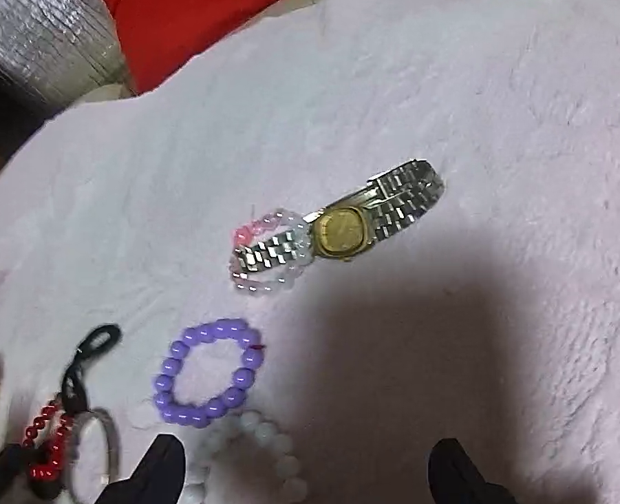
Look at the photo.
1. Estimate the true distance between the gold-faced watch near (346, 228) and the spot at pixel (594, 94).
14.1 centimetres
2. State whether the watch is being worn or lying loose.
The watch is lying loose on the pale fabric, with nobody wearing it.
3. depth from camera for the spot at pixel (532, 272)
13.7 centimetres
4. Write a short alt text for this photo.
A wristwatch and several beaded bracelets lie on a fluffy pale blanket.
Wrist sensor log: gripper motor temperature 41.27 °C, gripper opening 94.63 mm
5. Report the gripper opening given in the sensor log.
94.63 mm
6. What depth does the camera see the gold-faced watch near (346, 228) at?
19.1 centimetres
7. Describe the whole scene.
A soft, pale pinkish-white fabric is spread out with a silver-banded watch and beaded bracelets in purple, white and pale pink on it. At the lower left are red beads, a looped black item and a thin metal ring, while red fabric and a shiny silvery surface show at the top left. Two dark gripper tips poke in at the bottom edge, and a shadow falls across the fabric.
